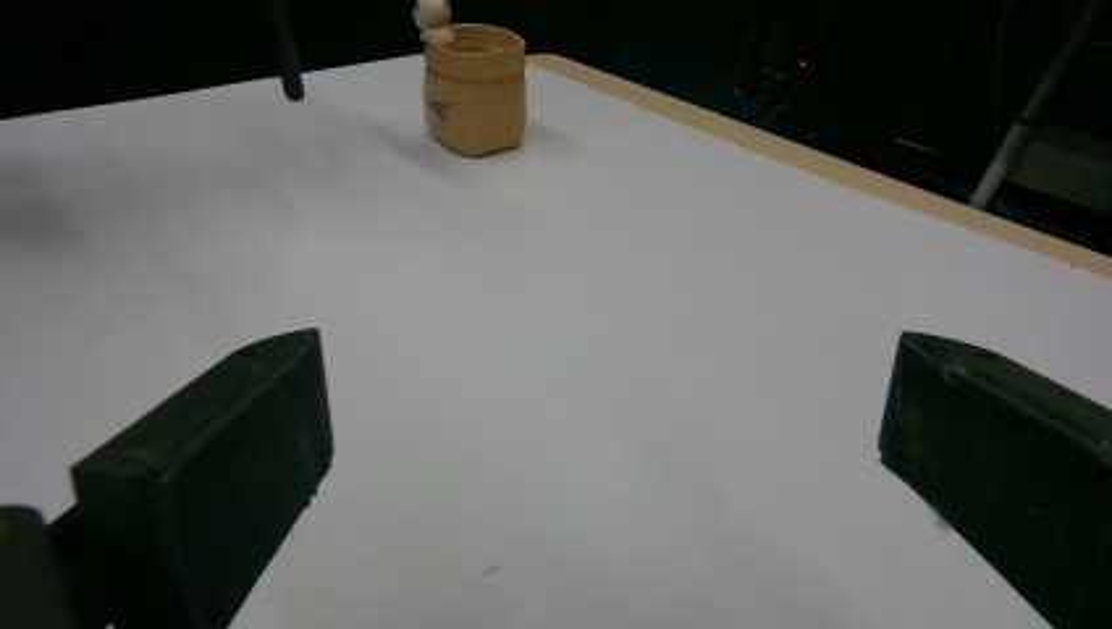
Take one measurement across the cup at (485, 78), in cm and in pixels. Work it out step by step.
Real size ≈ 7.3 cm
Endpoints: (423, 78), (523, 78)
Size in the image = 523 − 423 = 100 px
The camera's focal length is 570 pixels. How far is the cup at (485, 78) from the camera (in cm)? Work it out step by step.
Depth = focal length × real size ÷ size in the image = 570 × 7.3 ÷ 100 = 41.6 cm
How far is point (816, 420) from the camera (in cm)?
24.2
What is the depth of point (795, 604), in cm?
18.2
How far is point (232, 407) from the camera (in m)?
0.066
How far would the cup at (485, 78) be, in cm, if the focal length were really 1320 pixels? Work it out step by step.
Depth = focal length × real size ÷ size in the image = 1320 × 7.3 ÷ 100 = 96.4 cm
